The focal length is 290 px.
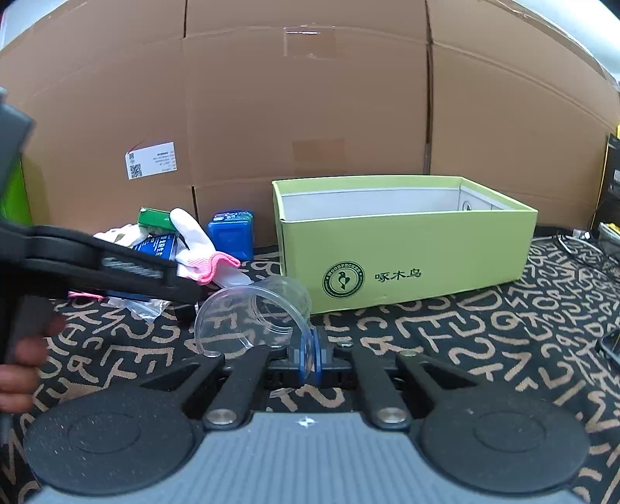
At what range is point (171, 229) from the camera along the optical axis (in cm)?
32.8

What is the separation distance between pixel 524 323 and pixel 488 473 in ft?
0.82

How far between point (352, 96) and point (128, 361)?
0.39 m

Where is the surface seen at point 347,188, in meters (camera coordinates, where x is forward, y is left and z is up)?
(0.361, -0.051, 0.097)

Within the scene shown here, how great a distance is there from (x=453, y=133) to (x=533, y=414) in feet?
1.39

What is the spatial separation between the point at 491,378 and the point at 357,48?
39.7 centimetres

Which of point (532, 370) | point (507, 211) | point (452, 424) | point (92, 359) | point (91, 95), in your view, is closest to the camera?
point (452, 424)

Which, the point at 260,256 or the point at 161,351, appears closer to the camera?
the point at 161,351

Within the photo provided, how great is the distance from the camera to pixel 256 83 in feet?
1.03

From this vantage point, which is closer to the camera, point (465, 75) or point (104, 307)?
point (104, 307)

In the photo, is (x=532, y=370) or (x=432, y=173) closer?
(x=532, y=370)

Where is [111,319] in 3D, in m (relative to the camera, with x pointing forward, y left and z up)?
(0.235, 0.194, -0.055)

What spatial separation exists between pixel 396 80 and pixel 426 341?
333 millimetres

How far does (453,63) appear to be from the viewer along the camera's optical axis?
30.9 cm

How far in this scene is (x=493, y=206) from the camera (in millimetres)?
309

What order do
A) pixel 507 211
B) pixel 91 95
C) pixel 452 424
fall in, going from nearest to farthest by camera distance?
pixel 452 424, pixel 507 211, pixel 91 95

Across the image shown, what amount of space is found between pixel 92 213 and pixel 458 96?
0.59 m

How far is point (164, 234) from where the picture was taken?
1.101ft

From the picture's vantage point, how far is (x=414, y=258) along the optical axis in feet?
0.78

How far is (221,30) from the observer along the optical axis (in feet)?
0.89

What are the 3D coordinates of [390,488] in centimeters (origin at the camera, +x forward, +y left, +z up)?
(3.6, -1.4, -3.7)

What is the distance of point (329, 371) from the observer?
91 millimetres

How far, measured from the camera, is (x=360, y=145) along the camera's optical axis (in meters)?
0.36
